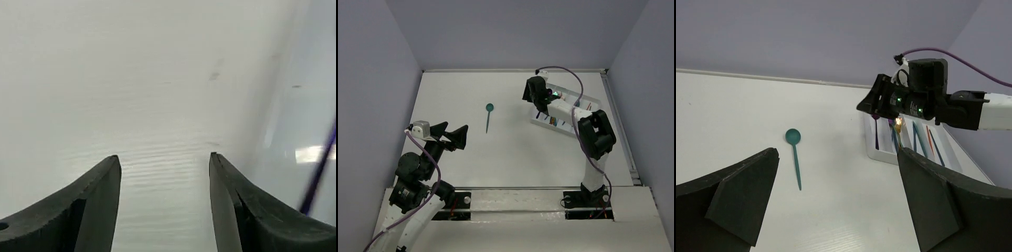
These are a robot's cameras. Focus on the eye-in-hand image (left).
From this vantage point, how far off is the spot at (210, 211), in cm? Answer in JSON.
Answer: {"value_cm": 24.9}
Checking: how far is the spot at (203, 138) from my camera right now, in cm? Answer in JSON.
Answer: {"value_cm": 25.6}
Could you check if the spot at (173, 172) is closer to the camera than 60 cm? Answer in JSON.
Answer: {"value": true}
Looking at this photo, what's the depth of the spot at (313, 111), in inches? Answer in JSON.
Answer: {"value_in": 9.2}
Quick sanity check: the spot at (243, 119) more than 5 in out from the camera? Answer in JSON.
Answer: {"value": true}
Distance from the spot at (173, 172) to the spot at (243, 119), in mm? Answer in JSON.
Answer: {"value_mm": 65}
